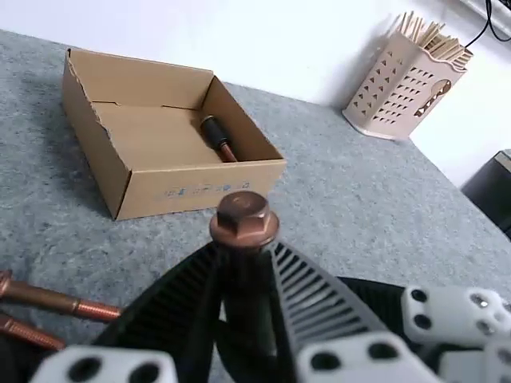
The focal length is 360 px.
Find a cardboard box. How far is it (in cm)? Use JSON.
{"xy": [184, 187], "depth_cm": 27.3}
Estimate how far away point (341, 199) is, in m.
0.432
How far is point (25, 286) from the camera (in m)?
0.196
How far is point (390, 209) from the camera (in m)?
0.471
